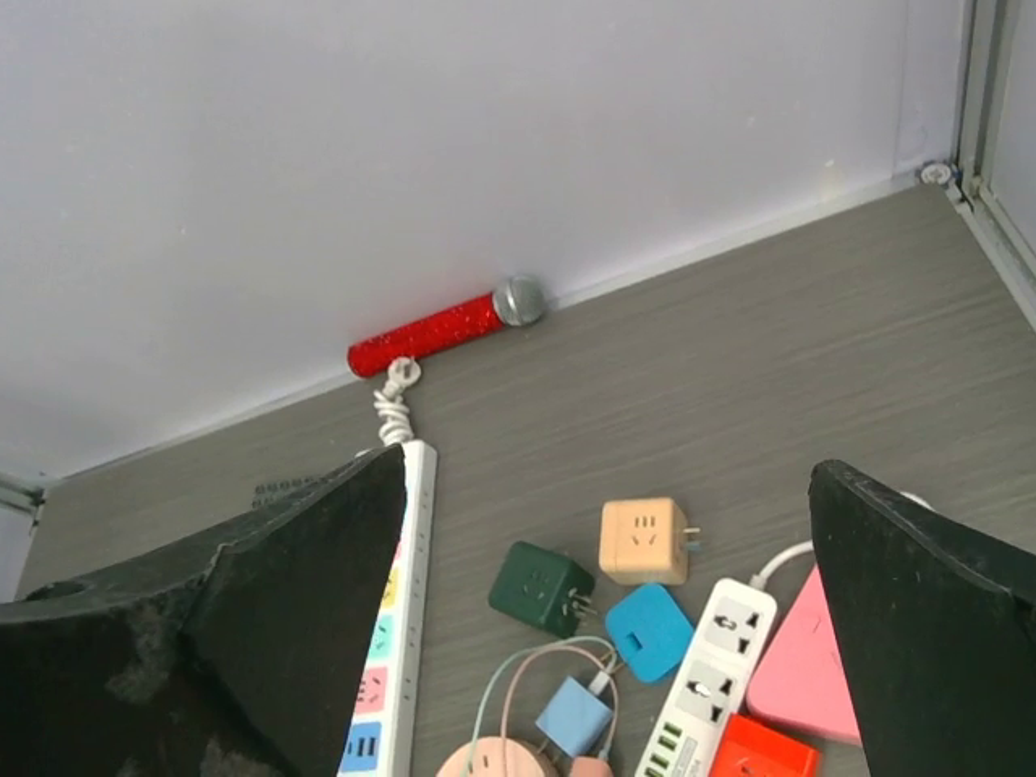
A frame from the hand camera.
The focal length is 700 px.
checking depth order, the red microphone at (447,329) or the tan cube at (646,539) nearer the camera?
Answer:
Going with the tan cube.
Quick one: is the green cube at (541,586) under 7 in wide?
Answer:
yes
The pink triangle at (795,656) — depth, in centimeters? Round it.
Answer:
47 cm from the camera.
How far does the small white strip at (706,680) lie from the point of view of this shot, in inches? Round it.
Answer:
The depth is 19 in.
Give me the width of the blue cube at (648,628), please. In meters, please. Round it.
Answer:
About 0.06 m.
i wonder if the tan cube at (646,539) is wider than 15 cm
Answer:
no
